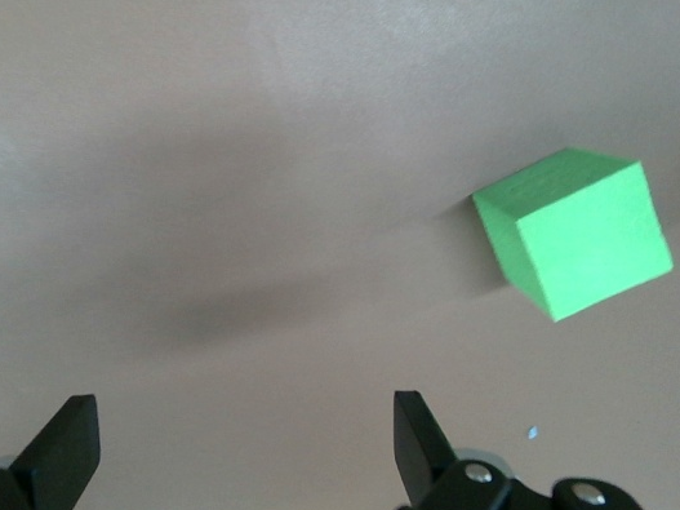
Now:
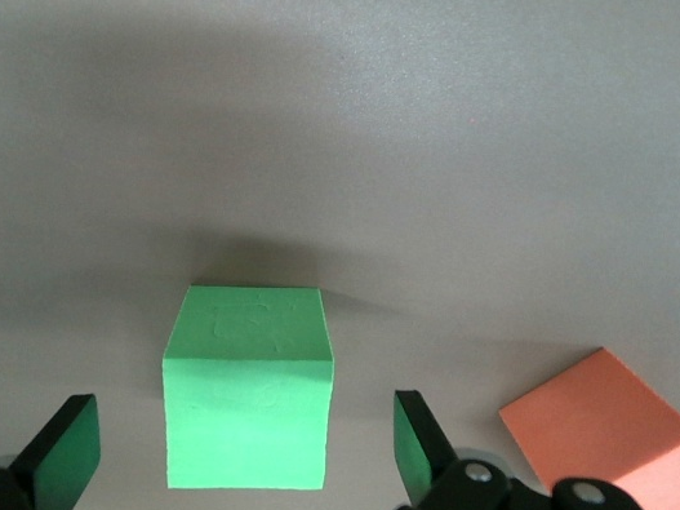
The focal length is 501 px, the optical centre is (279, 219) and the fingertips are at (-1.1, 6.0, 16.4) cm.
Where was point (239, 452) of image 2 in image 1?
[598, 267]
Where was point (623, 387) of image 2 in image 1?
out of view
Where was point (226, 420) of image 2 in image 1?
[579, 245]
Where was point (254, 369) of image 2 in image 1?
[585, 195]
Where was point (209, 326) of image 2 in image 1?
[523, 195]
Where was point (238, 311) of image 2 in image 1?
[531, 181]
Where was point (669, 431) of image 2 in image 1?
out of view
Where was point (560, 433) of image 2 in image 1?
out of view
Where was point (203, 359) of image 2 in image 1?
[546, 206]
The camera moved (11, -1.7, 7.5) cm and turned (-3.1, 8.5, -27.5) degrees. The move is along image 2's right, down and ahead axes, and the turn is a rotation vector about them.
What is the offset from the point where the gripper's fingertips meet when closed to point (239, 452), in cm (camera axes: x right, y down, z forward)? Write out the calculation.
Same point in image 1: (598, 267)
Lens distortion: small
With the camera's turn undone = (598, 267) rotated by (3.1, -8.5, 27.5) degrees = (456, 352)
Disparity in x = 456 − 239 = 217 px
Pixels from centre = 456 − 279 = 177 px
Depth = (focal length × move right − pixels from centre × move ahead) ÷ disparity = (501 × 11 − 177 × 7.5) ÷ 217 = (5511 − 1327.5) ÷ 217 = 4183.5 ÷ 217 = 19.3 cm
Right of the camera = (x − centre x) × depth ÷ focal length = (239 − 279) × 19.3 ÷ 501 = -1.5 cm
Down from the camera = (y − centre y) × depth ÷ focal length = (452 − 219) × 19.3 ÷ 501 = 9.0 cm
Offset = (right, down, depth) − fingertips = (-1.5, 9.0, 19.3) − (-1.1, 6.0, 16.4) = (-0.4, 3.0, 2.9) cm
Between the fingers? no
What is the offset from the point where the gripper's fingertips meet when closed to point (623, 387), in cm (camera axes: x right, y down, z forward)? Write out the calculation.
Same point in image 1: out of view, so can't triangulate
Estimated depth ≈ 21.9 cm
Right of the camera ≈ 15.3 cm
Down from the camera ≈ 7.5 cm
Offset = (right, down, depth) − fingertips = (15.3, 7.5, 21.9) − (-1.1, 6.0, 16.4) = (16.4, 1.5, 5.5) cm
Between the fingers? no
